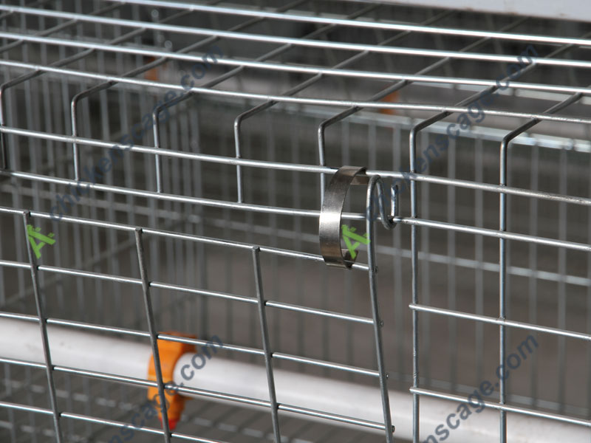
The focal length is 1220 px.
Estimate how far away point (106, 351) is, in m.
0.78
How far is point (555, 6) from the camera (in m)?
0.70
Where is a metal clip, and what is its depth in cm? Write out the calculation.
Position in the image: (337, 210)
Edges: (325, 262), (366, 167)
Size in pixels = √((366 − 325)² + (262 − 167)²) = 103 px
Actual size ≈ 5.2 cm
Depth = focal length × actual size / size in pixels = 1220 × 5.2 / 103 = 61.6 cm
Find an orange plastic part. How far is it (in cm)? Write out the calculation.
Position in the image: (167, 376)
Edges: (168, 427), (172, 331)
Size in pixels = √((172 − 168)² + (427 − 331)²) = 96 px
Actual size ≈ 6.3 cm
Depth = focal length × actual size / size in pixels = 1220 × 6.3 / 96 = 80.1 cm
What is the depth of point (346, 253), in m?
0.63
